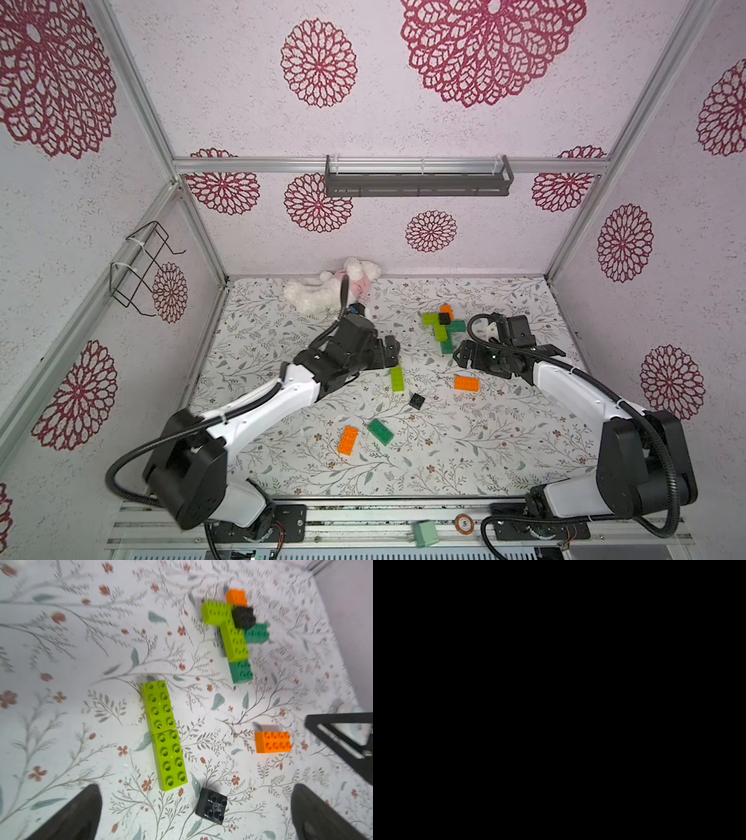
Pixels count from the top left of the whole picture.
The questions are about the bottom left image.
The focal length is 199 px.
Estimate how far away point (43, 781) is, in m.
0.206
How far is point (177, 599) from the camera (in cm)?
35.1
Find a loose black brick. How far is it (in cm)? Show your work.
Position in the image: (212, 805)
Edges: (198, 801), (225, 810)
Size in pixels = √((225 − 198)² + (810 − 801)²) = 28 px
Real size ≈ 3.9 cm
Distance from the camera = focal length × real size / size in pixels = 199 × 3.9 / 28 = 27.7 cm
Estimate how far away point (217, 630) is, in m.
0.372
